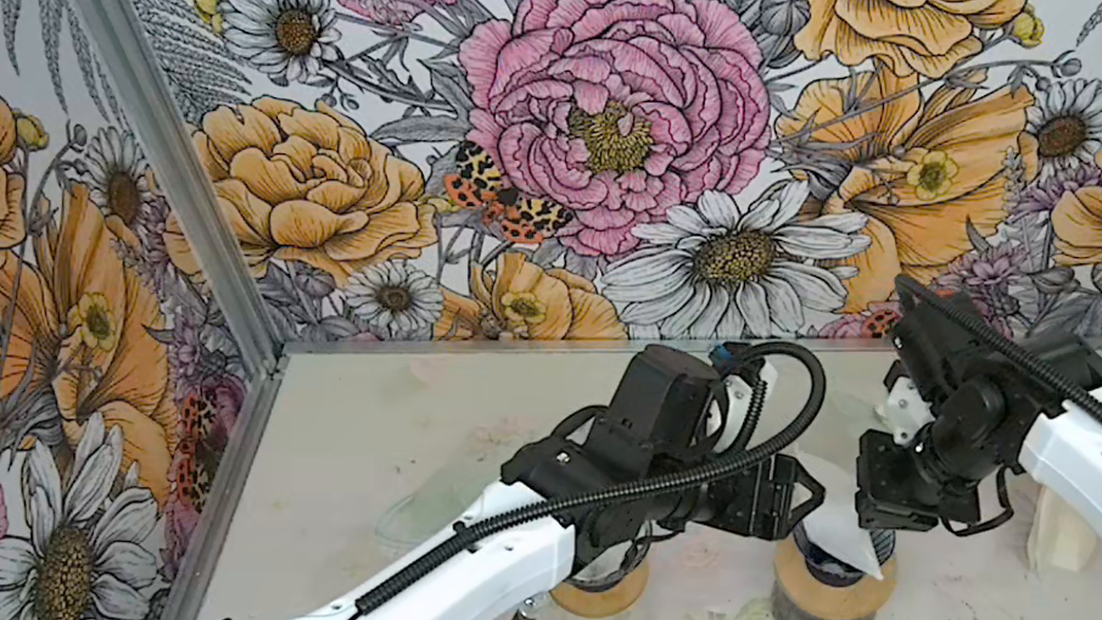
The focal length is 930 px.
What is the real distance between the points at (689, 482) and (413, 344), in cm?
83.1
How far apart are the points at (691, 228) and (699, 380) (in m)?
0.551
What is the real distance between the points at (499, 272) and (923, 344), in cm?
66.8
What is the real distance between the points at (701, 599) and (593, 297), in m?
0.448
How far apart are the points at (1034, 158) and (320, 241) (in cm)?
86.1
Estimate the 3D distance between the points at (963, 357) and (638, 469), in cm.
24.3
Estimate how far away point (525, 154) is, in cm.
106.0
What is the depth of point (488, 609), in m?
0.544
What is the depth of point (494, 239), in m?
1.147
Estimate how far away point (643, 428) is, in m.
0.621
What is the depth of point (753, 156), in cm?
106.1
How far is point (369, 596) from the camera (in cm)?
49.6
